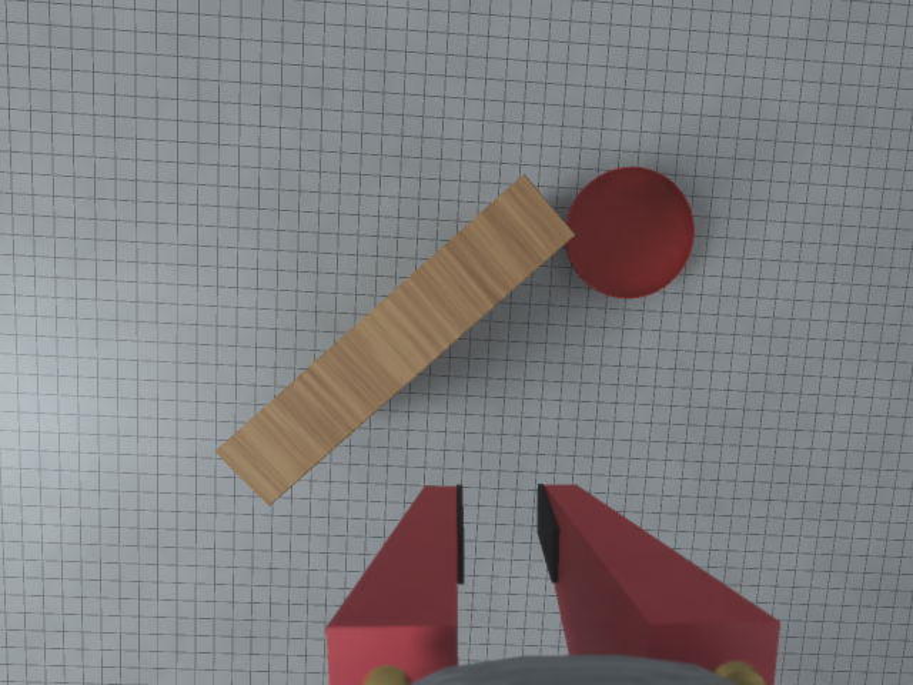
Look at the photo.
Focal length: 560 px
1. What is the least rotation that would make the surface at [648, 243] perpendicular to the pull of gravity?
2 deg
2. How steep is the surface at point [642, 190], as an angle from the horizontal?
32 deg
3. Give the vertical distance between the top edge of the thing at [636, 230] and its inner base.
2.2 cm
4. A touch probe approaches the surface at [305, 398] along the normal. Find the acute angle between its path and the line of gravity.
0 deg
